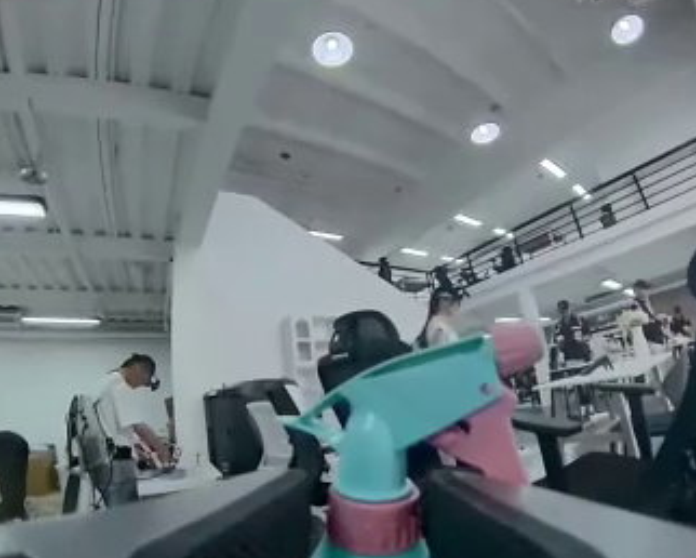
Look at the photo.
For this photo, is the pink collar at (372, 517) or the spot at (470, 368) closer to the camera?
the pink collar at (372, 517)
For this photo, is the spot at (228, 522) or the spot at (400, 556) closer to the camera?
the spot at (228, 522)
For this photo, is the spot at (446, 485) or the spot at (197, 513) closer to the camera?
the spot at (197, 513)
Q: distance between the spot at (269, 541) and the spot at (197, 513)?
approx. 23 mm
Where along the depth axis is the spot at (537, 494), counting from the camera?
approx. 68 mm
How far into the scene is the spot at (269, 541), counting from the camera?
approx. 70 mm
